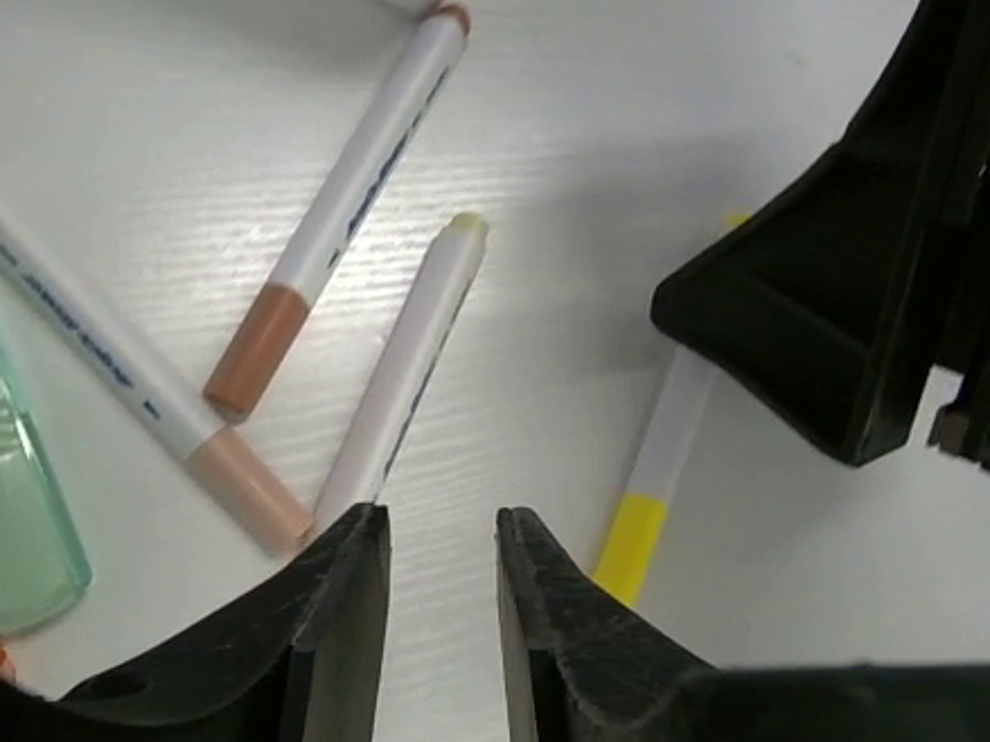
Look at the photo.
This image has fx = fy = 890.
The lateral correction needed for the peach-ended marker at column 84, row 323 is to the left.
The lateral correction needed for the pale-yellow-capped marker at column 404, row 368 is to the left.
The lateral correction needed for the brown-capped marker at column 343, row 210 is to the left.
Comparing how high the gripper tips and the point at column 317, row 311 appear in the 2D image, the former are lower.
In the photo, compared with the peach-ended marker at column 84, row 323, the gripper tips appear lower.
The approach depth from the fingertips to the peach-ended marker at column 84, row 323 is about 2.2 in.
